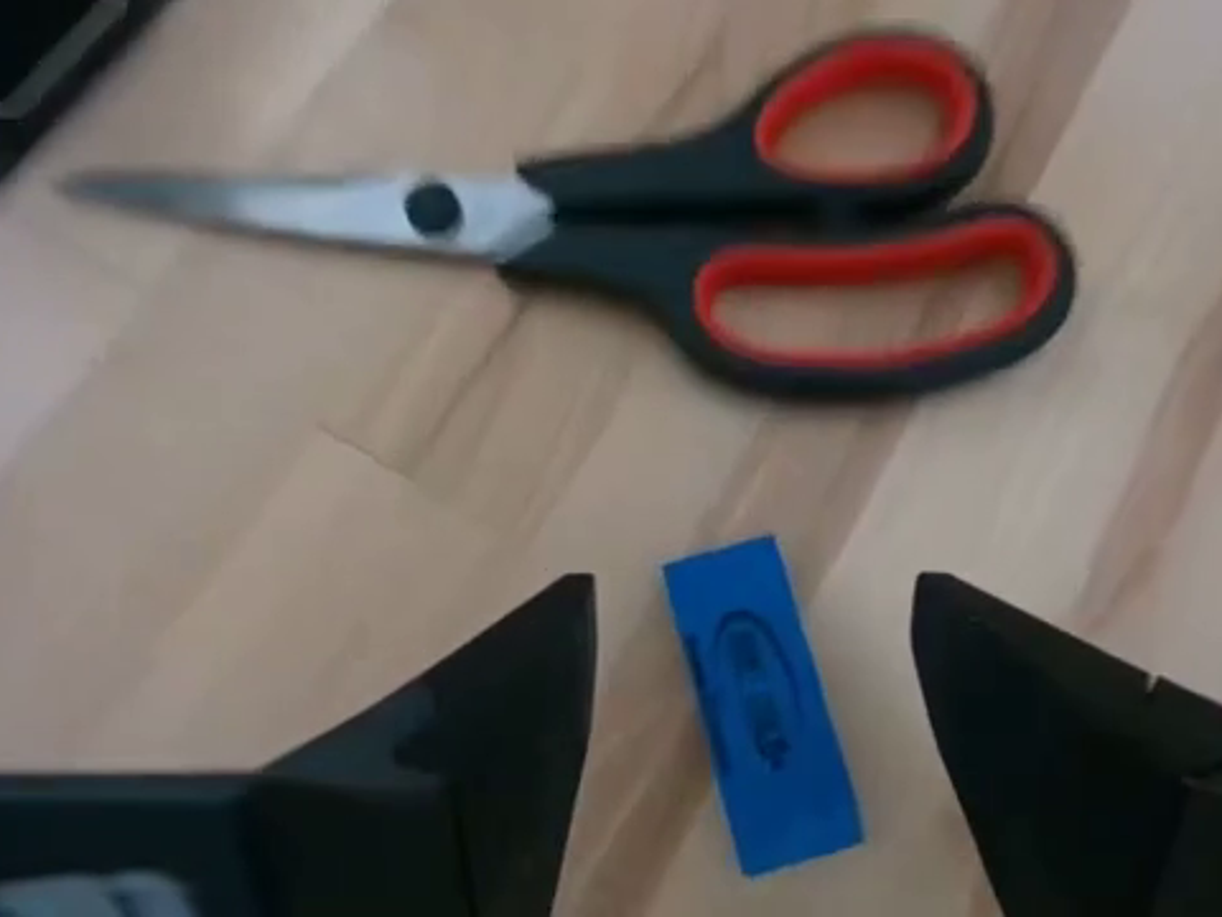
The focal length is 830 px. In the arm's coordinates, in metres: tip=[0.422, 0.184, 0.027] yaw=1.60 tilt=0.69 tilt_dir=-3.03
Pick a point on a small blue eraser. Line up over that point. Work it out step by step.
Small blue eraser: at (765, 706)
Going straight down, the gripper lands at: (749, 626)
Gap right in the picture ~ 0.002 m
Gap up in the picture ~ -0.013 m
Picture right, in the arm's axes = (cos(yaw), sin(yaw)) = (cos(1.60), sin(1.60)) = (-0.029, 1.000)
Picture up, in the arm's axes = (-sin(yaw), cos(yaw)) = (-1.000, -0.029)
Move = gap right * picture right + gap up * picture up = 0.002 * (-0.029, 1.000) + (-0.013) * (-1.000, -0.029) = (0.013, 0.002) m
Goal = tip + move = (0.422, 0.184) + (0.013, 0.002) = (0.435, 0.186) m
Length of the move = sqrt(0.013**2 + 0.002**2) = 0.013 m
Lined up before the move (within 0.02 m)? 0.013 < 0.02, so yes
